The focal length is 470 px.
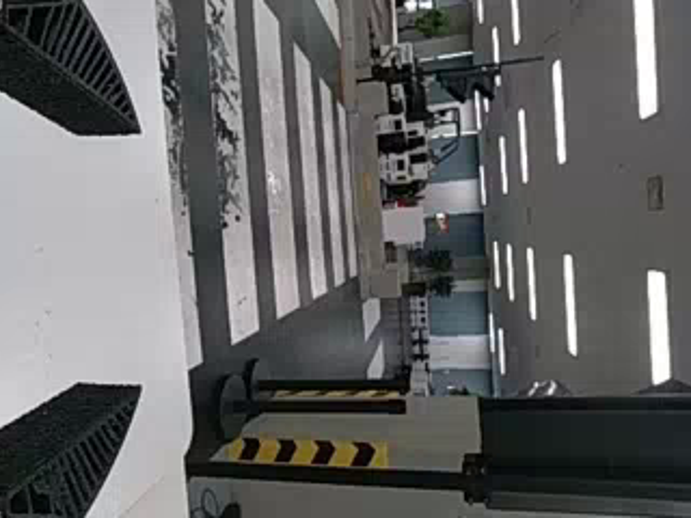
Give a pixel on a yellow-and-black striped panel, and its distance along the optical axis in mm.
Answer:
(309, 452), 2235 mm

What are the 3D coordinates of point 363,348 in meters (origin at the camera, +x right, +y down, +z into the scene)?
(0.239, 1.265, 6.668)

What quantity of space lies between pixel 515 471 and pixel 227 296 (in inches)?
62.09

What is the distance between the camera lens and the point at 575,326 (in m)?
5.932

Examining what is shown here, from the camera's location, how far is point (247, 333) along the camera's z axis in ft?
8.728

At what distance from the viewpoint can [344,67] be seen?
6.292 m

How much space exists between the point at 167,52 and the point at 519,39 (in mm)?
7531

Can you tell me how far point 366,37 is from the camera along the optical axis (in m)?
7.741

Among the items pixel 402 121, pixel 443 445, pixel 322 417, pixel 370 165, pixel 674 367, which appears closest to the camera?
pixel 443 445

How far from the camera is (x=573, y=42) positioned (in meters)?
5.336

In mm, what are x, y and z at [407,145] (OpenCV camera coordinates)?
(1185, -2240, 9363)

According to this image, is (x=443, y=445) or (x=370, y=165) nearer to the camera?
(x=443, y=445)

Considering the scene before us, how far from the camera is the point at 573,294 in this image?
5.967 meters

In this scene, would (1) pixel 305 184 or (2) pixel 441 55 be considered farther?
(2) pixel 441 55

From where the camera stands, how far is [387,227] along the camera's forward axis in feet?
28.939

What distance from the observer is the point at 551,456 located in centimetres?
137.9

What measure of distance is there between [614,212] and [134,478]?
4.863 meters

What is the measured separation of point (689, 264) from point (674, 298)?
353 millimetres
